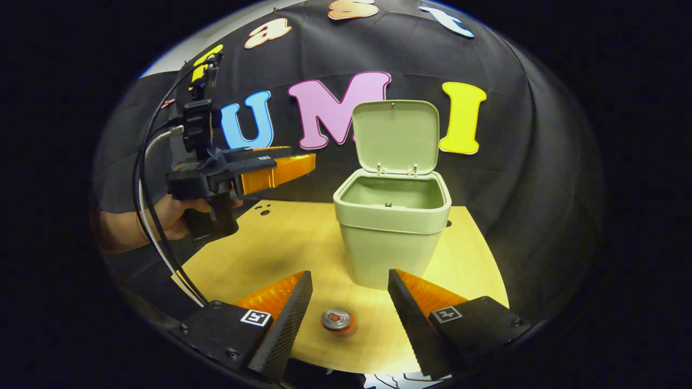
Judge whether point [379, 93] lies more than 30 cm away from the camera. yes
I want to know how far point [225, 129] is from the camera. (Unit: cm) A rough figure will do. 59 cm.
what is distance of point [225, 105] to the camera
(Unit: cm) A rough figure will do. 50 cm from the camera.
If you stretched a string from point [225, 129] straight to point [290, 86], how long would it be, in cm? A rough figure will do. 39 cm
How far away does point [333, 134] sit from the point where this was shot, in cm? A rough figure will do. 56 cm.
